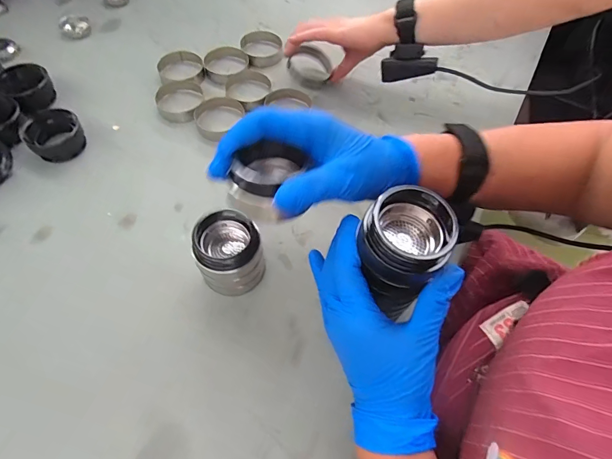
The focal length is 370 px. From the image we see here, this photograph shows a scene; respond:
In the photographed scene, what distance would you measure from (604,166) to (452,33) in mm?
260

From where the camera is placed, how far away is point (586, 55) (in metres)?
0.600

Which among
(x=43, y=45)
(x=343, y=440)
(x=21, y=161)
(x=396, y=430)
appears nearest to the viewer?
(x=396, y=430)

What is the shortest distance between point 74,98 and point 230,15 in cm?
29.4

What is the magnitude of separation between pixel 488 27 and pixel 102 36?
56.9cm

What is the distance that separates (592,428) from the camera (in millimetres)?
180

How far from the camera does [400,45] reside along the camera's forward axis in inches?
19.06

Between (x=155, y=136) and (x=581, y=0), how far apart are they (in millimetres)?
542

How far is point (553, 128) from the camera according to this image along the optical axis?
0.331 metres

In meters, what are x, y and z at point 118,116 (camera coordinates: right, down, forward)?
(-0.256, -0.154, 0.510)

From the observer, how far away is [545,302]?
259mm

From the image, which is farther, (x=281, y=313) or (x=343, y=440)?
(x=281, y=313)

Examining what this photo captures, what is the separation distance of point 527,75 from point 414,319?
0.592 metres

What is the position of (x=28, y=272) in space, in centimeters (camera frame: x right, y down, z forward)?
(-29.4, 4.5, 39.7)

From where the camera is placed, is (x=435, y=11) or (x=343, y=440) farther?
(x=435, y=11)

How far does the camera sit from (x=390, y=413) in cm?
25.6

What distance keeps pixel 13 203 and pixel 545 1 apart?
661 mm

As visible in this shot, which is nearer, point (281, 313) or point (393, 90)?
point (281, 313)

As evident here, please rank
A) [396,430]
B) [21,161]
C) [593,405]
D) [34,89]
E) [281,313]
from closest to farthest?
[593,405] → [396,430] → [281,313] → [21,161] → [34,89]

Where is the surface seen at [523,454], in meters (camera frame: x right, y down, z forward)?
(0.115, 0.119, 0.198)

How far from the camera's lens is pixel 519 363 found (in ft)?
0.785

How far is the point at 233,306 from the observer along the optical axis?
37.9 cm

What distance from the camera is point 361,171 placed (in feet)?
0.901
